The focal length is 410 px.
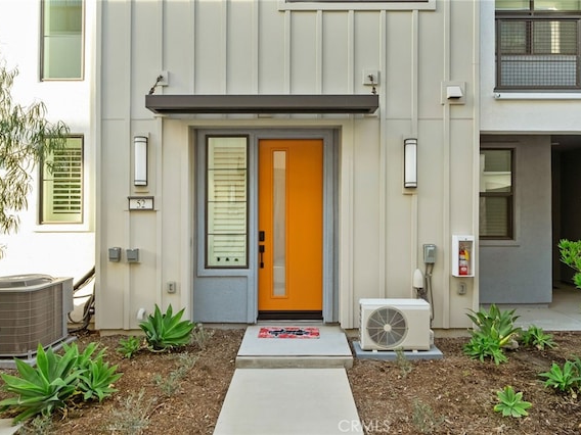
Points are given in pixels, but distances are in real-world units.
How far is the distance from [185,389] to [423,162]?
4.04m

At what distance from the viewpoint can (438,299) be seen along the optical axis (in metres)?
5.50

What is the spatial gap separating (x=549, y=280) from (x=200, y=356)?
6087mm

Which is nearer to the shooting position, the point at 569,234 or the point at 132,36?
the point at 132,36

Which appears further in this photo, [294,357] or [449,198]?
[449,198]

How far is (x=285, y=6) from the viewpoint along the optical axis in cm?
546

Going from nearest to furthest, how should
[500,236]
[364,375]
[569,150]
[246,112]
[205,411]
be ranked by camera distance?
1. [205,411]
2. [364,375]
3. [246,112]
4. [500,236]
5. [569,150]

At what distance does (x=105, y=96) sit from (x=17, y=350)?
132 inches

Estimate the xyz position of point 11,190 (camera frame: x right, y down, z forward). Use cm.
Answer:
(-363, -35, 525)

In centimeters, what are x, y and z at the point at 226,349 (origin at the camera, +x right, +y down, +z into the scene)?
(-79, 163, 499)

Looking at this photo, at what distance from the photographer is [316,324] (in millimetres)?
5761

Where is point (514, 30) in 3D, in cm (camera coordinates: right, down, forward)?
(346, -290, 630)

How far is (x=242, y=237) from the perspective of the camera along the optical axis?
585cm

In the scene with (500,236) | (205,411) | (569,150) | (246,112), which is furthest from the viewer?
(569,150)

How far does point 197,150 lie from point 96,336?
2.94 metres

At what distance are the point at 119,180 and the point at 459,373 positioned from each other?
4.82 metres

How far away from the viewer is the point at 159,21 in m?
5.48

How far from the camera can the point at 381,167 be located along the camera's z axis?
549 cm

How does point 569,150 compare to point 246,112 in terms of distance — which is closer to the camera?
point 246,112

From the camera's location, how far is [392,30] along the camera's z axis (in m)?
5.50

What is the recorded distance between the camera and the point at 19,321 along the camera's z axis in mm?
4586

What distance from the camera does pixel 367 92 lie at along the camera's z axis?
5.50 m

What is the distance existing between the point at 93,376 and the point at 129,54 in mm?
4109
